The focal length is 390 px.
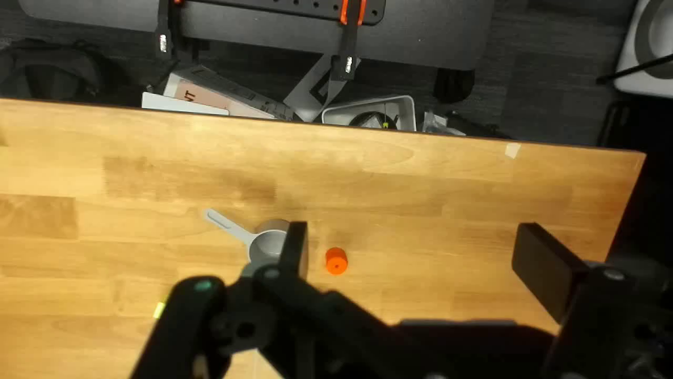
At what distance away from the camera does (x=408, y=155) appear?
0.645 meters

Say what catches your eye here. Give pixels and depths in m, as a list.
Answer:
- honey-brown rectangular wooden table (447, 211): 0.690 m

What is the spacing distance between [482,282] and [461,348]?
0.725 m

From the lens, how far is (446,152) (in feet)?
2.131

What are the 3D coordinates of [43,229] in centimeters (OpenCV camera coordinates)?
(-48.2, 6.1, 63.3)

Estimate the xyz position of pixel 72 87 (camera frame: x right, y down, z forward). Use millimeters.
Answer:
(-758, -299, 1103)

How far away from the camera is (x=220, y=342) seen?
0.110 m

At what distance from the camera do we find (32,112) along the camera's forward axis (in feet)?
1.867

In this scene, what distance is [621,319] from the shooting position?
89 millimetres

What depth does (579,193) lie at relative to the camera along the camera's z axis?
701 millimetres

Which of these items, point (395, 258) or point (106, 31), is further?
point (106, 31)

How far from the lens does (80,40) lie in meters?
1.228

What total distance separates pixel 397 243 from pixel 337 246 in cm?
11.0

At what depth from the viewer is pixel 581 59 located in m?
1.329

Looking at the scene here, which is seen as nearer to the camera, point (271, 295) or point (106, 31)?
point (271, 295)

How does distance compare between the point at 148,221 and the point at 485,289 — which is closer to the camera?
the point at 148,221

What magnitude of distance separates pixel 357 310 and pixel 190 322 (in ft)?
0.133

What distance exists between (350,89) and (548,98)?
70.5 centimetres
